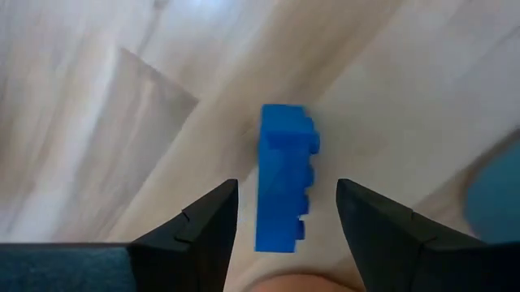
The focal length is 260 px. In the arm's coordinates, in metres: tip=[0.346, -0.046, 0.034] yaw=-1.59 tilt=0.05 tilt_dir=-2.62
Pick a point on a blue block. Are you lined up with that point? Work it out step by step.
Blue block: at (283, 178)
Where the gripper would land: (286, 194)
Offset right in the picture ~ -0.001 m
Offset up in the picture ~ 0.009 m
Picture right, in the arm's axes = (cos(yaw), sin(yaw)) = (cos(-1.59), sin(-1.59)) = (-0.019, -1.000)
Picture up, in the arm's axes = (-sin(yaw), cos(yaw)) = (1.000, -0.019)
Move = offset right * picture right + offset up * picture up = -0.001 * (-0.019, -1.000) + 0.009 * (1.000, -0.019) = (0.009, 0.001) m
New position = tip + move = (0.346, -0.046) + (0.009, 0.001) = (0.355, -0.045) m
Length of the move = sqrt(0.009**2 + 0.001**2) = 0.009 m
Lined up (within 0.02 m)? 0.009 < 0.02, so yes
